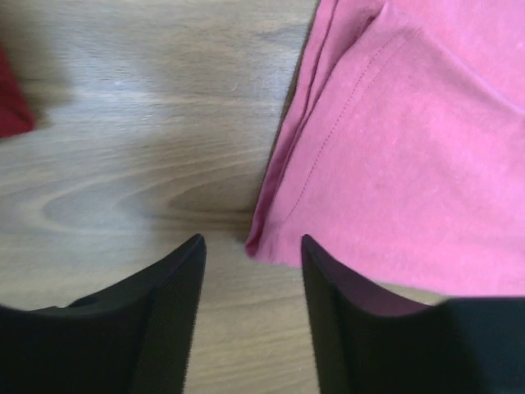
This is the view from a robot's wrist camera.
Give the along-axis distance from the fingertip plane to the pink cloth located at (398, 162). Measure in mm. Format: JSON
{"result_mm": 51}
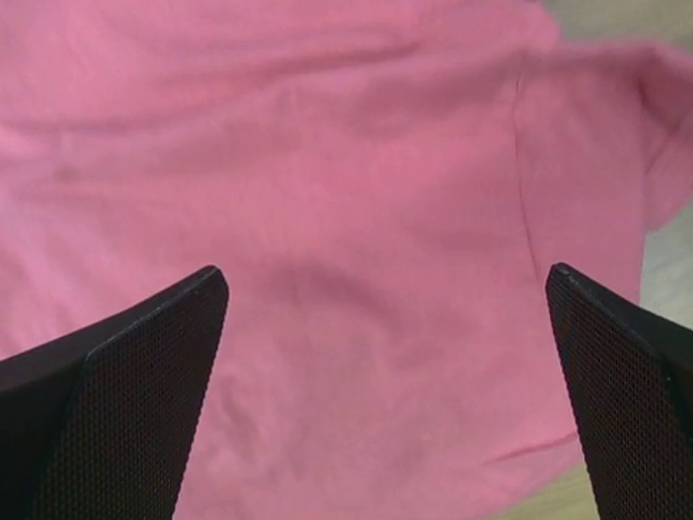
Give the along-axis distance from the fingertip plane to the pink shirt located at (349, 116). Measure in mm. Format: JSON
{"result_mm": 142}
